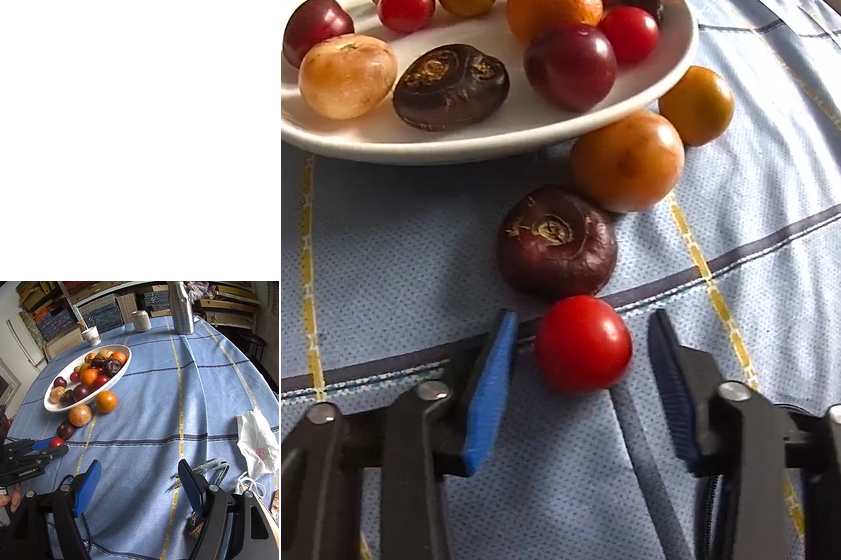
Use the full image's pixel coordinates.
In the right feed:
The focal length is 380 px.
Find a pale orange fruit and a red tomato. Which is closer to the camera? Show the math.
Pale orange fruit: at (628, 161), depth ≈ 12.7 cm
Red tomato: at (583, 344), depth ≈ 10.3 cm
Depths: 10.3 < 12.7
Closer: red tomato
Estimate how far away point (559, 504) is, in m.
0.10
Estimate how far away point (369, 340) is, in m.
0.12
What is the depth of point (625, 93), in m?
0.16
